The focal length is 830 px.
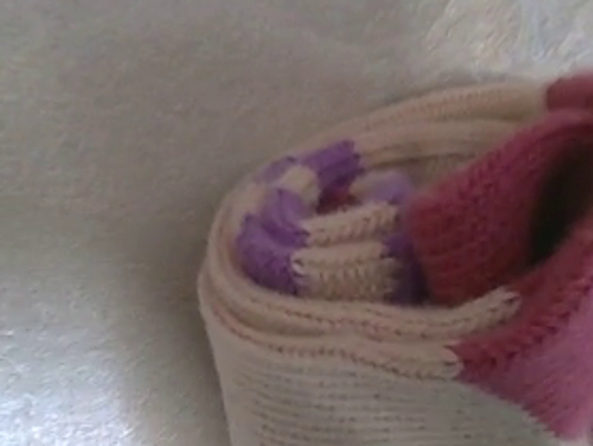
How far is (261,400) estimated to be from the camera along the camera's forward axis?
10.6cm

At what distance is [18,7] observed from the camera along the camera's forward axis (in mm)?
104

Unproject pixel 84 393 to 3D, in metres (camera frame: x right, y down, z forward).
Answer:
(-0.032, 0.025, 0.121)

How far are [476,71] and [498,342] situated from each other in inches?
2.85

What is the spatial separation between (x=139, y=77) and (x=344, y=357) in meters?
0.05

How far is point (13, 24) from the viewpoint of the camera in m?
0.10

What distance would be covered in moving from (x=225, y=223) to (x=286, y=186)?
10 millimetres

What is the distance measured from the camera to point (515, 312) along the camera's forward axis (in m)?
0.09

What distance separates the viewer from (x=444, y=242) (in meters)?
0.10

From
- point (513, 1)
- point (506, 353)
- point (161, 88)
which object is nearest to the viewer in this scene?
point (506, 353)

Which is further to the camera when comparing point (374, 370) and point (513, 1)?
point (513, 1)

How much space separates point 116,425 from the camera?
12.6 centimetres

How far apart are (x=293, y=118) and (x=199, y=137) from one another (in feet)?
0.06

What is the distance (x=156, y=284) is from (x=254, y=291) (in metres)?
0.02

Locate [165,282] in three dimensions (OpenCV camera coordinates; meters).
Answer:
(-0.020, 0.009, 0.125)

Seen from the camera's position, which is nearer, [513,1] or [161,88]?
[161,88]

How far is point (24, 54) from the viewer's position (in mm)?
105

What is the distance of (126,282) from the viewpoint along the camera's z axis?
12.1 centimetres

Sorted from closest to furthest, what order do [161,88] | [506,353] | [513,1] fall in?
[506,353] < [161,88] < [513,1]

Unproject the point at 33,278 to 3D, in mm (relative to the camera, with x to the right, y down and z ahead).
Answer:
(-36, 8, 113)

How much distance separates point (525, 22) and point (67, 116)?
0.09m

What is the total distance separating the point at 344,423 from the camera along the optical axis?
10.1 centimetres
